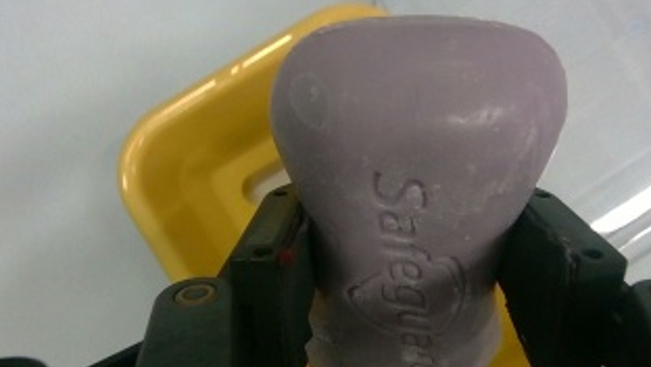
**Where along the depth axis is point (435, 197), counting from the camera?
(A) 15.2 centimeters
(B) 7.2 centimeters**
(B)

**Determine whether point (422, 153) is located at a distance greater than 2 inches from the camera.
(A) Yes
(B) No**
(A)

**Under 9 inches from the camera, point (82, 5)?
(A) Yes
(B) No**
(A)

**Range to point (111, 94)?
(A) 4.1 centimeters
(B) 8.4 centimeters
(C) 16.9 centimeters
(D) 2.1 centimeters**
(C)

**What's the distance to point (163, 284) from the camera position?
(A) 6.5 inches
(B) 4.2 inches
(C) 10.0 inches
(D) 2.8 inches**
(A)

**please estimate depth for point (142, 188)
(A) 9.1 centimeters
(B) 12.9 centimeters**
(B)

